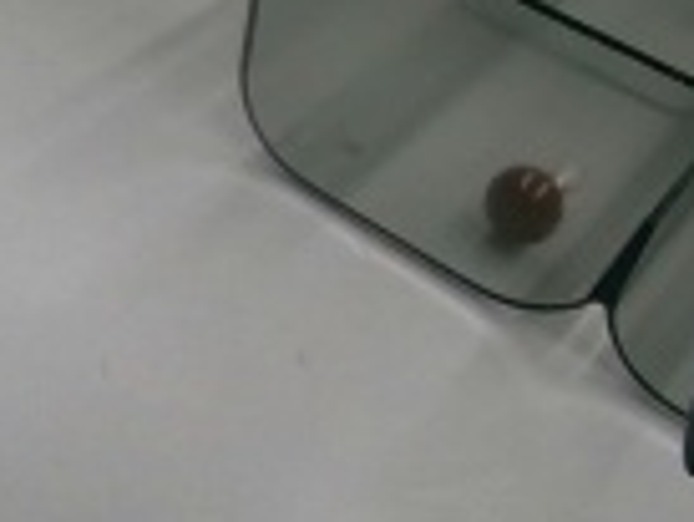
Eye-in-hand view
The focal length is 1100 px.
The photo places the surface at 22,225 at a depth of 6.0 inches.
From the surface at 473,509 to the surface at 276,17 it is 2.8 inches.
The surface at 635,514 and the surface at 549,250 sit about 1.6 inches from each other.
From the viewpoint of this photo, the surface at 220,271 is 6.2 inches away.
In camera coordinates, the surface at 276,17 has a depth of 6.0 inches.
